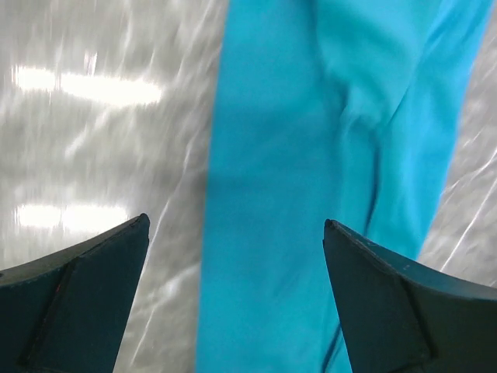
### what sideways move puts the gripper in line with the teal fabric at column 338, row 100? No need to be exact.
8 centimeters to the right or so.

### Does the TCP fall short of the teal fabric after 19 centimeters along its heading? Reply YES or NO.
NO

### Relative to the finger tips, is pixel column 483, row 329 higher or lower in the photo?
In the photo, pixel column 483, row 329 appears lower than the finger tips.

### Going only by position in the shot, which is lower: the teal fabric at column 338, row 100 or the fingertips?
In the shot, the fingertips appear lower than the teal fabric at column 338, row 100.

